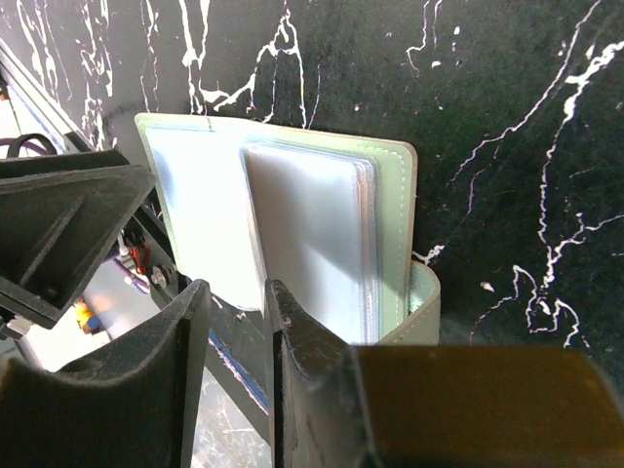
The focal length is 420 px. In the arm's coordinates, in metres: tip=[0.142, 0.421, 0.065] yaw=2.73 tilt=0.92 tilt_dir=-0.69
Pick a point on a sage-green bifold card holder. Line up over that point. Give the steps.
Sage-green bifold card holder: pixel (288, 200)
Spot straight below the gripper: (319, 241)
Offset right in the picture ≈ -0.018 m
Offset up in the picture ≈ 0.012 m
Picture right, in the arm's axes = (cos(yaw), sin(yaw)) = (cos(2.73), sin(2.73)) = (-0.916, 0.400)
Picture up, in the arm's axes = (-sin(yaw), cos(yaw)) = (-0.400, -0.916)
Move = offset right × picture right + offset up × picture up = -0.018 × (-0.916, 0.400) + 0.012 × (-0.400, -0.916) = (0.012, -0.018) m
Target = tip + move = (0.142, 0.421) + (0.012, -0.018) = (0.154, 0.403) m
Distance to move = √(0.012² + (-0.018)²) = 0.022 m
Lined up already (within 0.02 m)? 0.022 ≥ 0.02, so no
